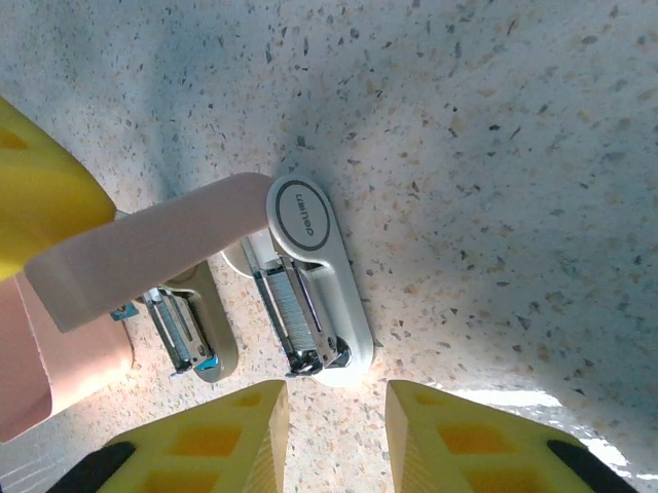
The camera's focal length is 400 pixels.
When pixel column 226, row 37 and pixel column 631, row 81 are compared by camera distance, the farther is pixel column 226, row 37.
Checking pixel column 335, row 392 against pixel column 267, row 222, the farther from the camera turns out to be pixel column 335, row 392.
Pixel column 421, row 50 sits 10.1 centimeters from the camera.
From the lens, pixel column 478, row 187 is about 9.8 centimeters away.
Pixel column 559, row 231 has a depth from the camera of 8.9 centimeters.
